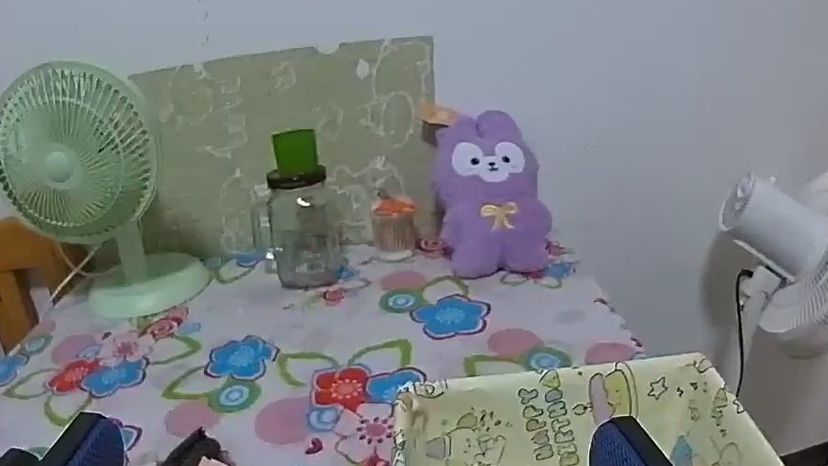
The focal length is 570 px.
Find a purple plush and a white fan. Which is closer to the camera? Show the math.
Purple plush: pixel (495, 220), depth ≈ 65.4 cm
White fan: pixel (822, 248), depth ≈ 57.9 cm
Comparison: 57.9 < 65.4
Answer: white fan
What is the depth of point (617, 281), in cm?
83.1
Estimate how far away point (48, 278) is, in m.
0.820
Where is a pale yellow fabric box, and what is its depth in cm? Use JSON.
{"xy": [475, 432], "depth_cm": 32.4}
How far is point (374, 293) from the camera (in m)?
0.662
